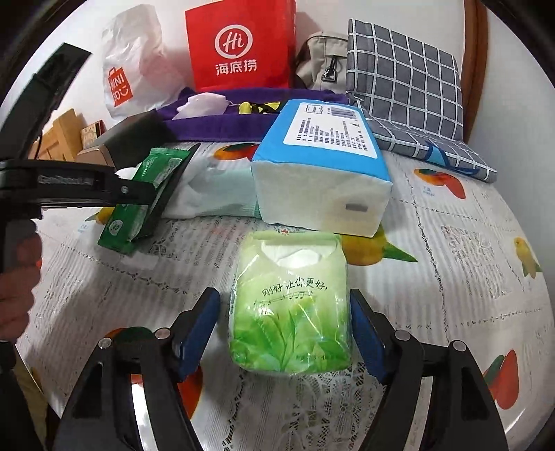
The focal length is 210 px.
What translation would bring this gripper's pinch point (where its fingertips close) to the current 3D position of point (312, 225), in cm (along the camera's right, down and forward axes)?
(2.1, -4.4, 2.7)

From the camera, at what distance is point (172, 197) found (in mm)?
169

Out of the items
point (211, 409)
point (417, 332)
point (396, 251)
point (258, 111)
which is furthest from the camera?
point (258, 111)

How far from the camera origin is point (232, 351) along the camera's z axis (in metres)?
0.09

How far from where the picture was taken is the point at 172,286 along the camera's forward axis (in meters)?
0.13

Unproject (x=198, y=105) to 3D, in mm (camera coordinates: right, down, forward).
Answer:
(-157, -245, 323)

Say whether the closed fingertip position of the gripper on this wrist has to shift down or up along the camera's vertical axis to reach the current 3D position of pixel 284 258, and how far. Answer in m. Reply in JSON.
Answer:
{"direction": "up", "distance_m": 0.025}

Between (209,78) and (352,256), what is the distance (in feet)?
1.63

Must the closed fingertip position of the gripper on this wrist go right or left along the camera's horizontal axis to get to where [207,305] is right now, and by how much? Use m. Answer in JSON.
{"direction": "left", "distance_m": 0.037}

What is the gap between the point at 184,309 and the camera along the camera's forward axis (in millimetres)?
118

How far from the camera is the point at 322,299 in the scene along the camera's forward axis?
94mm

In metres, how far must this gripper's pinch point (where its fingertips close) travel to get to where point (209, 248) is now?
0.06

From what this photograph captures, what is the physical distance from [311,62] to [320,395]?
0.52 m

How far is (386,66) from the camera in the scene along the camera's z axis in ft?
0.85

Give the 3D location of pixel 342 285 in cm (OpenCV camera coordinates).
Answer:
(3.0, 2.4, 10.0)

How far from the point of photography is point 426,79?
260 millimetres

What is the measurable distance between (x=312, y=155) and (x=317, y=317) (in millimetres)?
92

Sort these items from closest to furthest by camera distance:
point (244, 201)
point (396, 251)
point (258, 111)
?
point (396, 251) < point (244, 201) < point (258, 111)

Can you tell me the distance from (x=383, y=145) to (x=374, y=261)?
187mm

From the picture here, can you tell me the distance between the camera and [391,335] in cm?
7.1

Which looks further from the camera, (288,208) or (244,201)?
(244,201)

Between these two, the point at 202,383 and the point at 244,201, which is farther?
the point at 244,201

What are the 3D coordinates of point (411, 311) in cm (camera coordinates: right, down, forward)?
(8.3, 4.8, 11.3)

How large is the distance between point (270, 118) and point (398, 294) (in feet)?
0.80

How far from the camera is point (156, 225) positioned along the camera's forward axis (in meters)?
0.16

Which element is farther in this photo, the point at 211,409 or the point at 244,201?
the point at 244,201

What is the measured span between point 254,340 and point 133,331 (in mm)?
88
